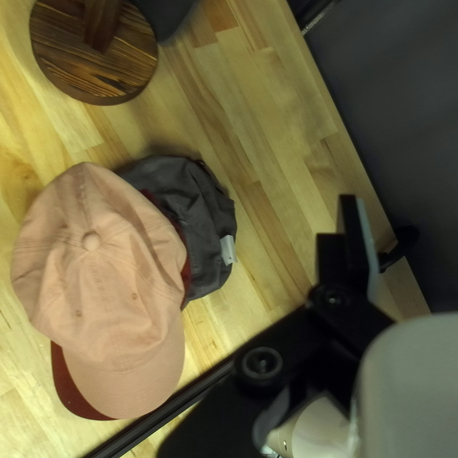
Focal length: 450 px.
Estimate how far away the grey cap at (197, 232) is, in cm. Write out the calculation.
True size ≈ 18.7 cm
Endpoints: (158, 155), (223, 284)
Apparent size = sqrt((223 - 158)^2 + (284 - 155)^2) = 144 px
Distance from the camera = focal length * true size / apparent size = 450 * 18.7 / 144 = 58.4 cm
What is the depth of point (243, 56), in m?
0.713
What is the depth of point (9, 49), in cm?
56.3
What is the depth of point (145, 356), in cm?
48.0
